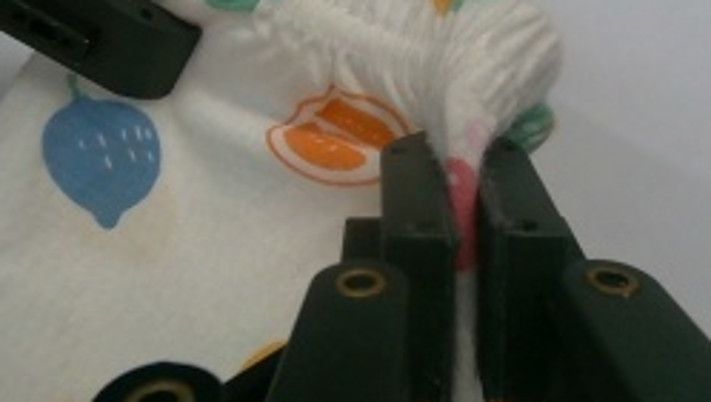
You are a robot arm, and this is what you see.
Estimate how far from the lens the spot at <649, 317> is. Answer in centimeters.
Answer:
around 6.3cm
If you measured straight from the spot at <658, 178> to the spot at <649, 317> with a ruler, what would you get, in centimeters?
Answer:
around 13.7cm
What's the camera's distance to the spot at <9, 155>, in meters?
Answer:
around 0.139m
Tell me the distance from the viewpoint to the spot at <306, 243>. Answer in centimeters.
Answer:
around 11.9cm
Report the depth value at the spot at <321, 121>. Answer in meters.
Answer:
around 0.118m
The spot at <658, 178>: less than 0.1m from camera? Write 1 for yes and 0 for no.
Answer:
0
